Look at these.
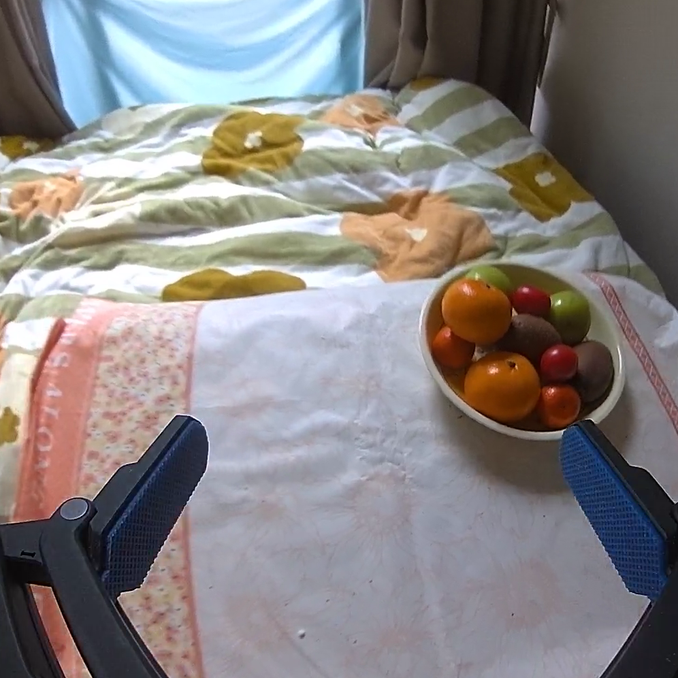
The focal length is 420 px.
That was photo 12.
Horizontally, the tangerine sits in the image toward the right.
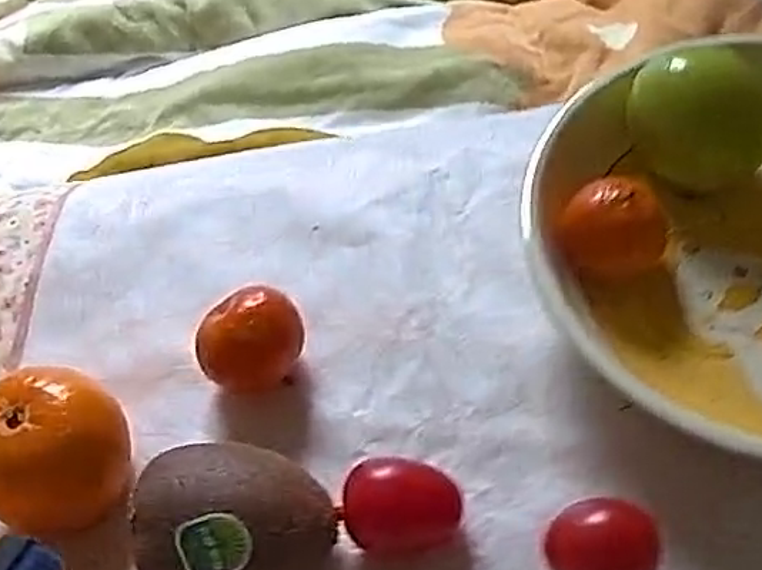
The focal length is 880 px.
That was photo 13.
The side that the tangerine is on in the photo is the left.
